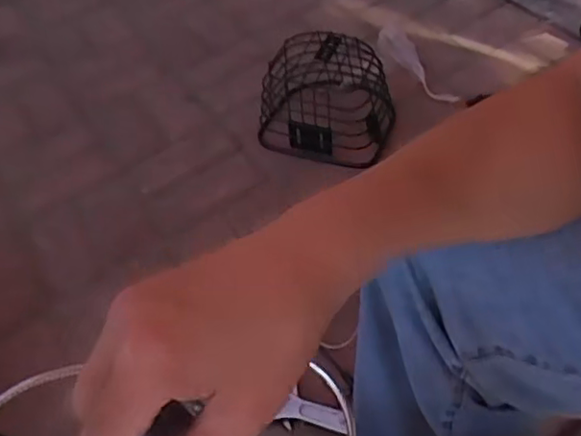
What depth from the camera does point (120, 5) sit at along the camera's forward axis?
132.0 centimetres

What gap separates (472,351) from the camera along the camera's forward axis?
37.1 centimetres

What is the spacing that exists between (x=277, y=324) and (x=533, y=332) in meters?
0.194

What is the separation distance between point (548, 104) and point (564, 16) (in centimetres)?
101.3

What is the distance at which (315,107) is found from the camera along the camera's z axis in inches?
38.00

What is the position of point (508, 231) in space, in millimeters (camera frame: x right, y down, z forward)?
(121, 7, 317)

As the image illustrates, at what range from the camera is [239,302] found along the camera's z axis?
0.237 meters

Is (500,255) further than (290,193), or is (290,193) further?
(290,193)

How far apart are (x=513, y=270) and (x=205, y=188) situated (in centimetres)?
69.0

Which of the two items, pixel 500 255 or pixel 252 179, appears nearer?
pixel 500 255

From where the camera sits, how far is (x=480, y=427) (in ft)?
1.454

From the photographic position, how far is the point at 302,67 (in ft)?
3.510

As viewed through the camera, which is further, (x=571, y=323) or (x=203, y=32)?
(x=203, y=32)

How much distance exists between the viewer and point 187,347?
22.8cm

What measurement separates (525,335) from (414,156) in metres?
0.138

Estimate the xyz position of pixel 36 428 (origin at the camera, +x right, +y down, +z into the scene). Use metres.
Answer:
(-0.312, 0.259, 0.800)

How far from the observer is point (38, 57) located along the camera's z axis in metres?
1.337

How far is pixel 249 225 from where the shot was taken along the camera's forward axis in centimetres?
94.7

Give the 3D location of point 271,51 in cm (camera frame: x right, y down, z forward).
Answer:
(-4.1, -37.9, 130.8)

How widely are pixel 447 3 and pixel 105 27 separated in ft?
2.514

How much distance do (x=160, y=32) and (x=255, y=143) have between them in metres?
0.427

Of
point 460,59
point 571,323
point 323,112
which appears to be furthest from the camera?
point 460,59

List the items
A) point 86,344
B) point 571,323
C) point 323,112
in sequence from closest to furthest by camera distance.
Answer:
1. point 571,323
2. point 86,344
3. point 323,112
